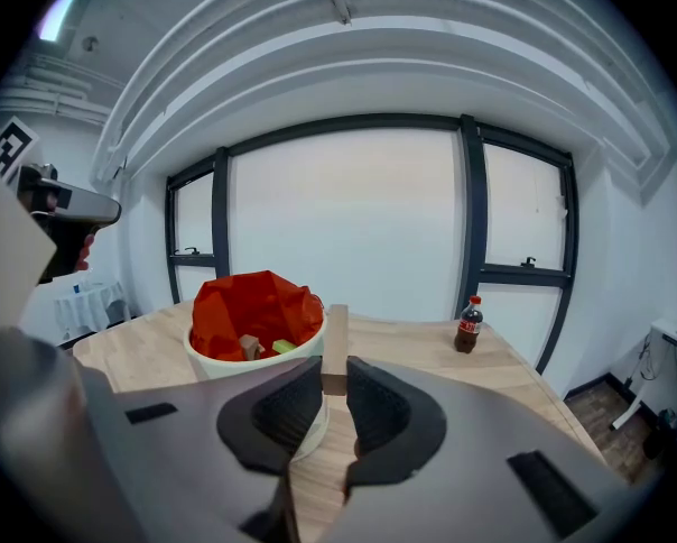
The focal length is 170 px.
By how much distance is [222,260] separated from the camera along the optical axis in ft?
3.776

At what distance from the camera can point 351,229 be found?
3.190 feet

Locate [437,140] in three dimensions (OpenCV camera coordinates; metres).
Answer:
(0.584, -0.766, 0.770)

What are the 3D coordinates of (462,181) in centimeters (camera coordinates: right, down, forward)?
(71.1, -51.8, 78.3)

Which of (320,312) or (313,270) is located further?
(313,270)

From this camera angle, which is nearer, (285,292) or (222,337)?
(222,337)

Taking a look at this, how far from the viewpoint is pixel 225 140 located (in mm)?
910

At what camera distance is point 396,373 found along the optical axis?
0.082 m

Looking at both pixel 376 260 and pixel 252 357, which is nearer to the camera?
pixel 252 357

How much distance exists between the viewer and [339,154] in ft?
2.985

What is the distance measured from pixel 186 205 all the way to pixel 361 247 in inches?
66.76

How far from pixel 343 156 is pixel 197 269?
1550mm

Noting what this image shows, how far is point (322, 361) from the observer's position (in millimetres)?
102

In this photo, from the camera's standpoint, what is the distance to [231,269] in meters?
1.228

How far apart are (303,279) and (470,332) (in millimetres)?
935

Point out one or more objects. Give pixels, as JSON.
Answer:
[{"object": "slim wooden block", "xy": [335, 343]}]

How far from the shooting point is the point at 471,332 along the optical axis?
37.0cm

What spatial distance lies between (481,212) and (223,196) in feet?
5.572
